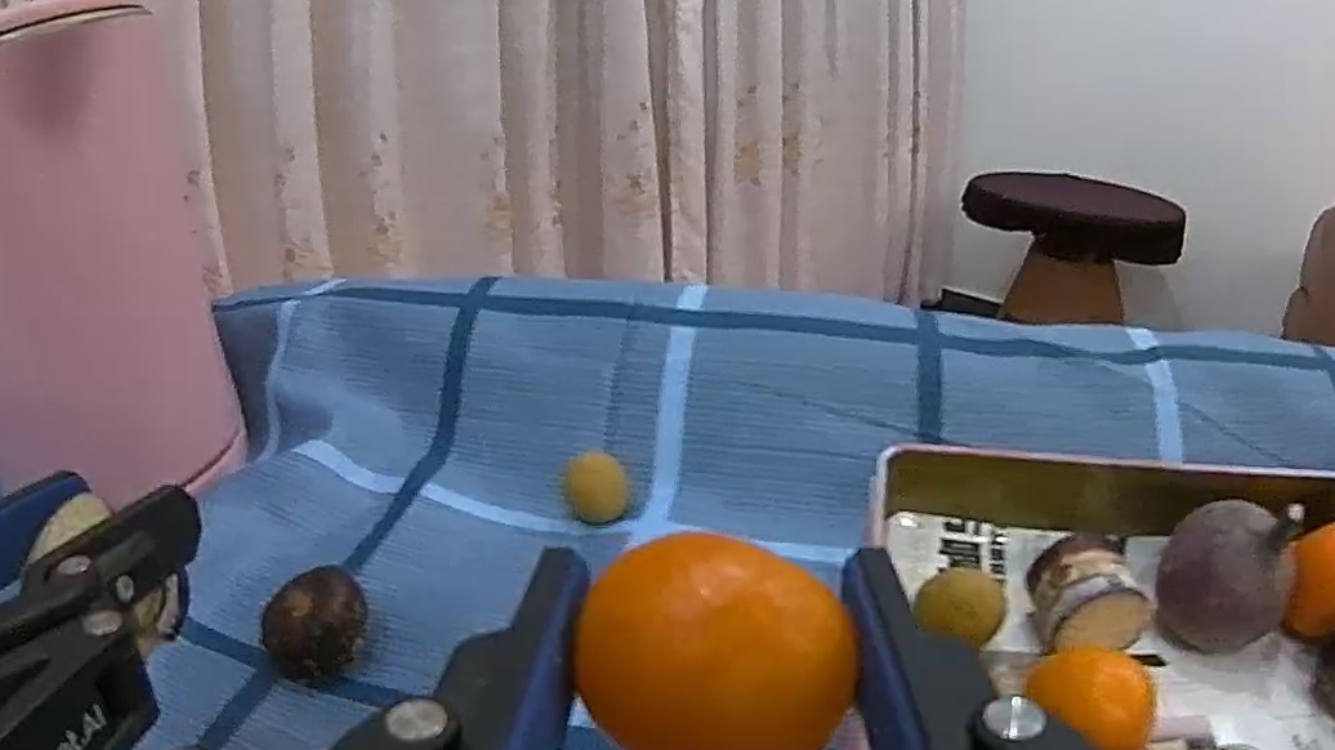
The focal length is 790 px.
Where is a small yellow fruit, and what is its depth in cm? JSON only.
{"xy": [595, 487], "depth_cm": 29.9}
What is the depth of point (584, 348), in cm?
34.5
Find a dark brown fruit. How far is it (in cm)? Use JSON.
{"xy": [316, 623], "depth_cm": 21.3}
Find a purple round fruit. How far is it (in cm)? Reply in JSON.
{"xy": [1227, 577], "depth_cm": 20.0}
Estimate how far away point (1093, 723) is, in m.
0.169
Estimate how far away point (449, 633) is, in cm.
24.0
